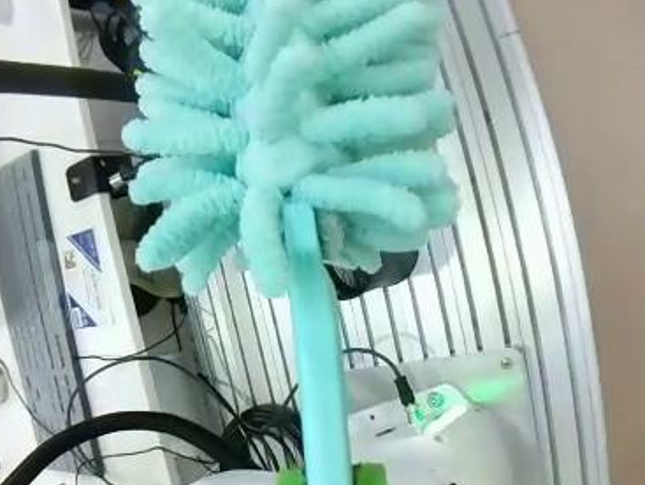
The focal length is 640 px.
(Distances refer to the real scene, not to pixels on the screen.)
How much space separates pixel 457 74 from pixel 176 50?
0.494 meters

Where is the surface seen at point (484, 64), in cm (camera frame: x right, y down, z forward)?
(15.2, -16.8, 57.3)

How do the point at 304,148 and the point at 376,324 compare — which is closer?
the point at 304,148

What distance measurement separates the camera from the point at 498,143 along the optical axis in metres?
0.576

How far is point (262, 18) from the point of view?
0.127 metres

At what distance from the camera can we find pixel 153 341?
0.700m

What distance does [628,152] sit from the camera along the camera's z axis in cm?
39.3

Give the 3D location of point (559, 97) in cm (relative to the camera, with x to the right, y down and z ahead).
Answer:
(16.4, -10.2, 41.5)

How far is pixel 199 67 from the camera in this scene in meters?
0.133

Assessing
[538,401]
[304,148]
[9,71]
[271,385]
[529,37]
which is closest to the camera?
[304,148]

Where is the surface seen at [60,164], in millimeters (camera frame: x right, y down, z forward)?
(-311, -100, 722)

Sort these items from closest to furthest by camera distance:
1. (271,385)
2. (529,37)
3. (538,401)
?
(529,37)
(538,401)
(271,385)

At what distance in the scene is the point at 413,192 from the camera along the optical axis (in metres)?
0.134

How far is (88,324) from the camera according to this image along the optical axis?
0.712 meters

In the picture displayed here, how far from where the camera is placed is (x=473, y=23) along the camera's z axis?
0.573 metres

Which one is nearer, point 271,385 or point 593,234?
point 593,234

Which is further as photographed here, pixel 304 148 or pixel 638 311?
pixel 638 311

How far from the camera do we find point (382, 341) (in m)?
0.631

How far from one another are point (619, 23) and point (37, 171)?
666 mm

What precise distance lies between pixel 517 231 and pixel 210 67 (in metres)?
0.483

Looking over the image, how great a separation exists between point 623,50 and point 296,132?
347 millimetres

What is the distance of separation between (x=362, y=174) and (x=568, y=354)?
480 millimetres

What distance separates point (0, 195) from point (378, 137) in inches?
30.68
